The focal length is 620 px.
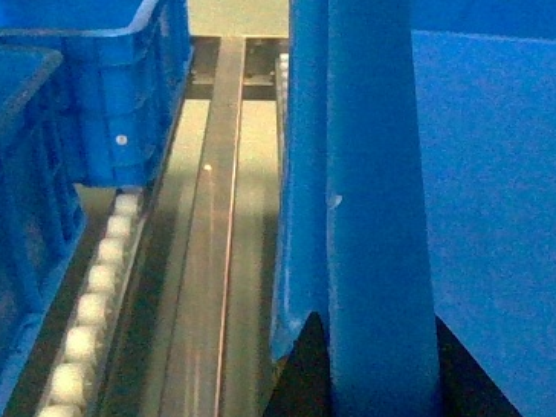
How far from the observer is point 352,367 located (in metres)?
0.08

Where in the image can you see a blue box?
(11, 31)

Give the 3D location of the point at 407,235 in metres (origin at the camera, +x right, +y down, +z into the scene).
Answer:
(0.019, 0.004, 0.091)

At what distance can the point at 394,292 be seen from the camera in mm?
85

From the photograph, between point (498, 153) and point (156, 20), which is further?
point (156, 20)

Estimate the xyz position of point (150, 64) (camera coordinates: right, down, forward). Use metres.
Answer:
(-0.120, -0.136, 0.589)

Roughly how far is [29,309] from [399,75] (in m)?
0.40

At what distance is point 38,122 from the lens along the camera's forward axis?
450mm

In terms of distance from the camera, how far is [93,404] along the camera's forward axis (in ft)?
1.39

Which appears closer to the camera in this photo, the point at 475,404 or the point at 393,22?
the point at 475,404

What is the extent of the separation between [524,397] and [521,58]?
0.551 ft

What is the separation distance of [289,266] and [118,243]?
18.39 inches

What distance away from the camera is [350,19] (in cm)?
11.3

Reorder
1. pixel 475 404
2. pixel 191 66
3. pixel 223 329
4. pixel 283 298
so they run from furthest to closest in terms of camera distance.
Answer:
1. pixel 191 66
2. pixel 223 329
3. pixel 283 298
4. pixel 475 404

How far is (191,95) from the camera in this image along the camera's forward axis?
0.85m

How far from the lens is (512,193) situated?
27.6 centimetres

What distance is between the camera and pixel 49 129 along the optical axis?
1.552 feet

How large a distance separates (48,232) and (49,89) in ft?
0.36
